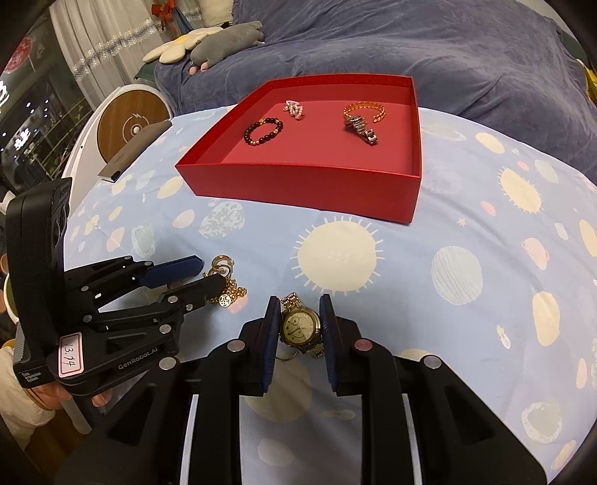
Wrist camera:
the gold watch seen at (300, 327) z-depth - 11.0 cm.
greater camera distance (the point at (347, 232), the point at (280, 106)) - The point at (280, 106).
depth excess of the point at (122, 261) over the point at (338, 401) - 4.2 cm.
